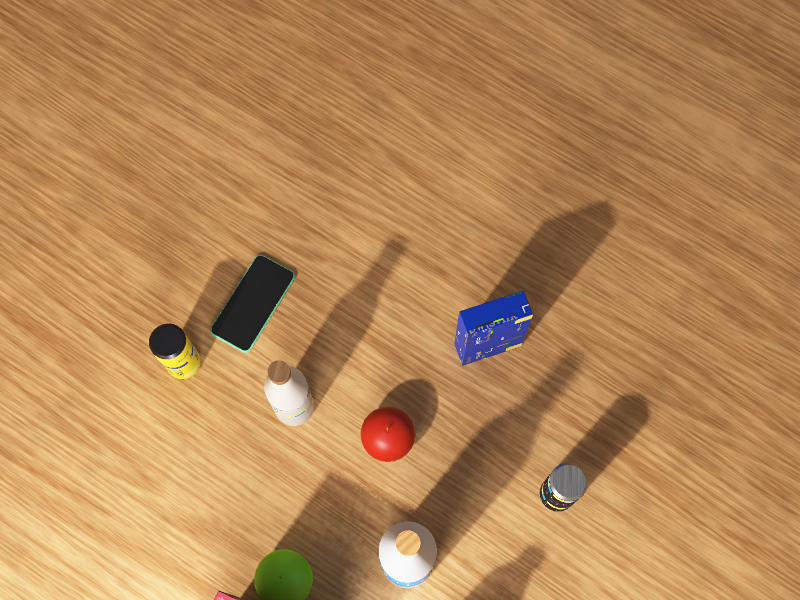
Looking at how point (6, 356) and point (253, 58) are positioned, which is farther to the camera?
point (253, 58)

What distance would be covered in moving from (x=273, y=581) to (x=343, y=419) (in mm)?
269

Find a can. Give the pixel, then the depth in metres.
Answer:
[563,487], 1.600 metres

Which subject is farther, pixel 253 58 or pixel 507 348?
pixel 253 58

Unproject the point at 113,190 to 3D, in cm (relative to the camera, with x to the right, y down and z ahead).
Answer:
(-45.9, -17.6, 187.4)

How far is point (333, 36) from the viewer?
195.2 centimetres

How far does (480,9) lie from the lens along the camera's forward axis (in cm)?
196.6

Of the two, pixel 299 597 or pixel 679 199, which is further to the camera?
pixel 679 199

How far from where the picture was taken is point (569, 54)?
1.941 m

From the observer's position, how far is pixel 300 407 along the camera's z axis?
166.2 centimetres

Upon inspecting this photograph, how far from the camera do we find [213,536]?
5.627ft

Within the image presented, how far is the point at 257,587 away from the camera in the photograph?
5.378 ft

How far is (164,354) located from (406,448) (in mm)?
372

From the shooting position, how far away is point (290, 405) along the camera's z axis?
1627 millimetres

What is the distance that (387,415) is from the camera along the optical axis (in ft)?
5.562

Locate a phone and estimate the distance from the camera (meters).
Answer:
[252, 303], 1.810 meters

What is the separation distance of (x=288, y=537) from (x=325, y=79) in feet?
2.444

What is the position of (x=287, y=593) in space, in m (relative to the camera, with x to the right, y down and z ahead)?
(-0.156, 0.407, 1.623)

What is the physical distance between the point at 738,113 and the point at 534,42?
35.3 centimetres
